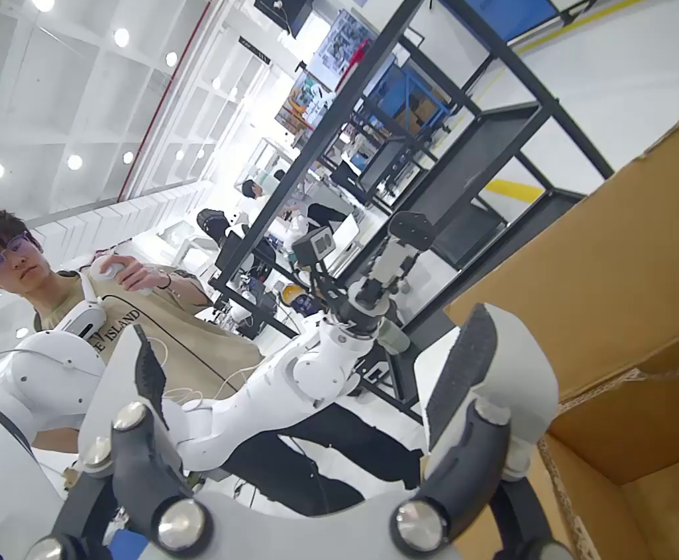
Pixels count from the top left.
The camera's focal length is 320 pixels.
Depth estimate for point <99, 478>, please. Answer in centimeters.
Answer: 6.9 centimeters
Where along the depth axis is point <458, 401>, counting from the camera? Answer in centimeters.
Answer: 8.5 centimeters
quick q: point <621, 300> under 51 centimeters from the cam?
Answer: yep
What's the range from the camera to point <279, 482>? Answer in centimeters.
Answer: 82.8 centimeters
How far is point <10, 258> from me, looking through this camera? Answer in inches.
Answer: 28.5 inches
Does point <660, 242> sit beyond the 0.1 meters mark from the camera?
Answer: yep
